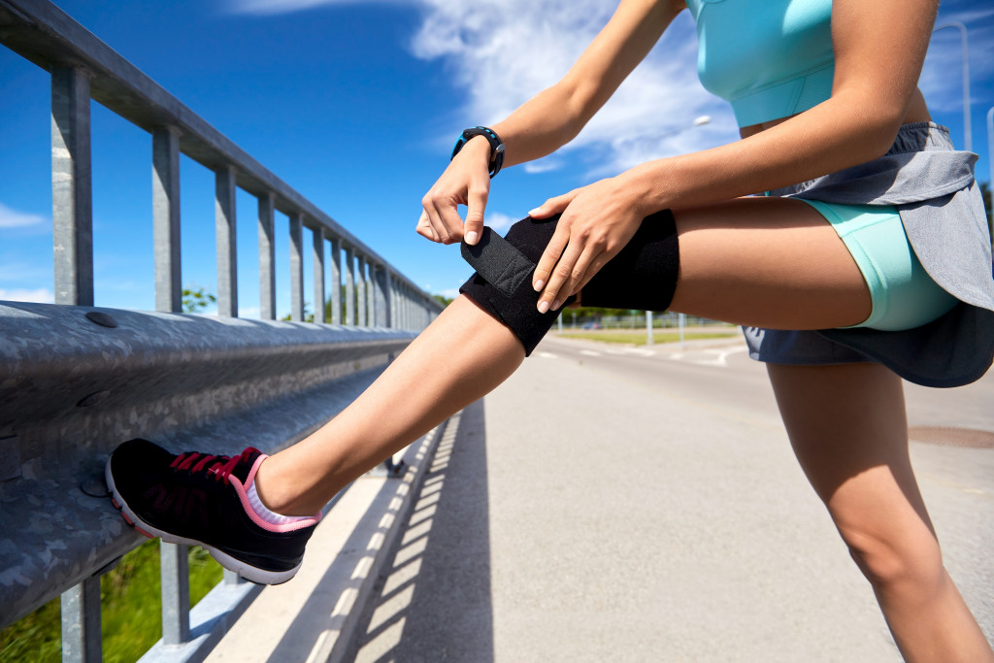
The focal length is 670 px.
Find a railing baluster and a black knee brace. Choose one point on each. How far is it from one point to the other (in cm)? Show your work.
Railing baluster: at (72, 185), depth ≈ 77.0 cm
Black knee brace: at (605, 289), depth ≈ 76.9 cm
Gap in the image plane ≈ 62.1 cm
Depth gap = 77.0 - 76.9 = 0.1 cm
Total distance = sqrt(gap in the image plane^2 + depth gap^2) = sqrt(62.1^2 + 0.1^2) = 62.1 cm
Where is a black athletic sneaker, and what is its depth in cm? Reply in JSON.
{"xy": [206, 507], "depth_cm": 77.7}
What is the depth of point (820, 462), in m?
1.02
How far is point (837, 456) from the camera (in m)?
0.99
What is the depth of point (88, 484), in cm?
66.5
